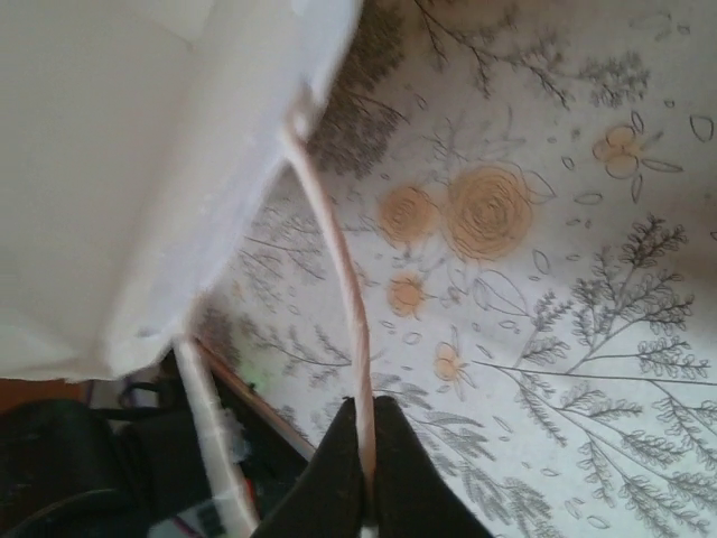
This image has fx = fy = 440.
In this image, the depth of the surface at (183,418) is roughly 10.8 in.
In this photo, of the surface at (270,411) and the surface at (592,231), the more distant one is the surface at (270,411).
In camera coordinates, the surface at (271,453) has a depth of 10.8 in.
